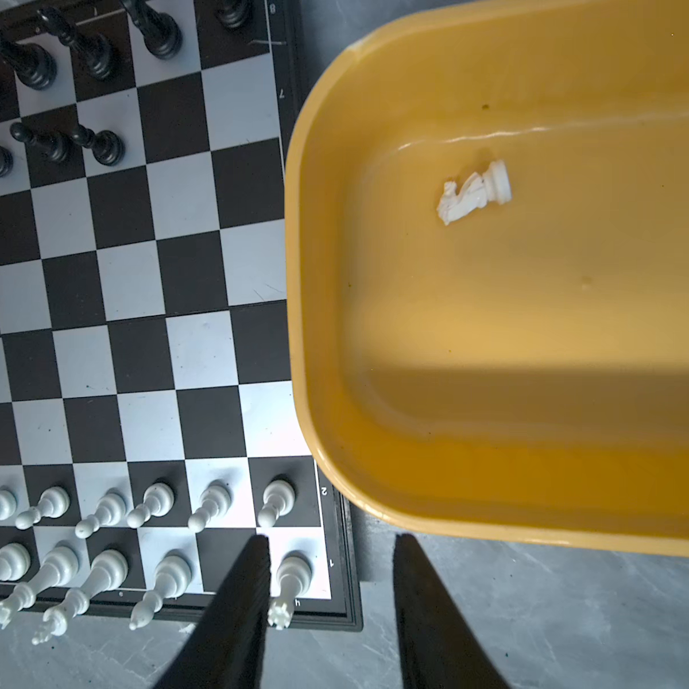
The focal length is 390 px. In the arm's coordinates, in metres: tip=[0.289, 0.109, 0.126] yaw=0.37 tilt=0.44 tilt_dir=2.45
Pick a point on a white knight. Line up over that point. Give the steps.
White knight: pixel (471, 194)
Spot straight below the gripper: (359, 459)
Error right in the image ~ 0.044 m
Error up in the image ~ 0.102 m
Image right, in the arm's axes = (cos(yaw), sin(yaw)) = (cos(0.37), sin(0.37)) = (0.932, 0.362)
Image up, in the arm's axes = (-sin(yaw), cos(yaw)) = (-0.362, 0.932)
Move = error right * image right + error up * image up = 0.044 * (0.932, 0.362) + 0.102 * (-0.362, 0.932) = (0.004, 0.111) m
New position = tip + move = (0.289, 0.109) + (0.004, 0.111) = (0.293, 0.220) m
Distance to move = sqrt(0.004**2 + 0.111**2) = 0.111 m
Lined up before moving (within 0.02 m)? 0.111 >= 0.02, so no
